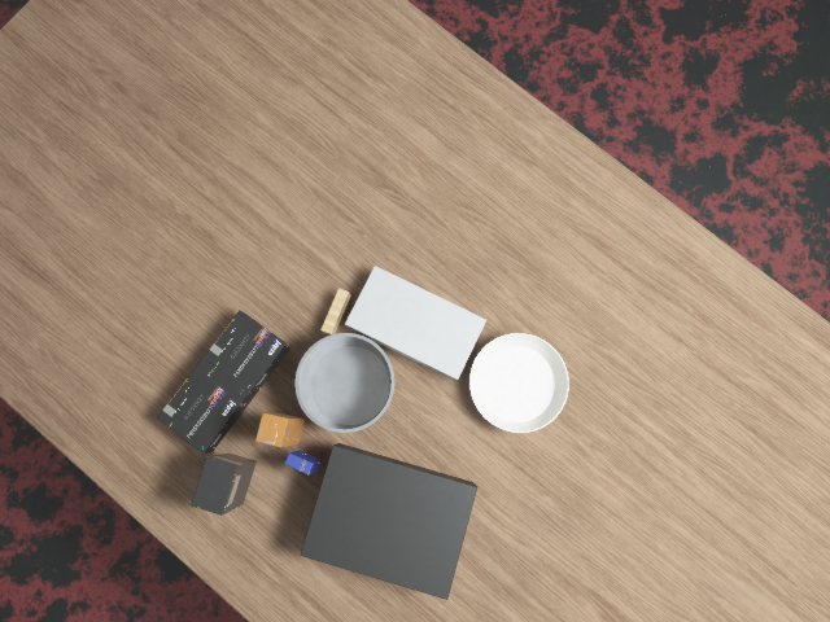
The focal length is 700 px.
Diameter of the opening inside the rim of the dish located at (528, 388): 120 mm
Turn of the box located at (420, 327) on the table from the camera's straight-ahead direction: 64°
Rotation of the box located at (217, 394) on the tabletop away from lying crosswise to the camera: 54°
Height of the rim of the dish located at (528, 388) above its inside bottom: 29 mm
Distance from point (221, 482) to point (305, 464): 95 mm
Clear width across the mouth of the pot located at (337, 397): 109 mm
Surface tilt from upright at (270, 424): 90°
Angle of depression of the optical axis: 81°
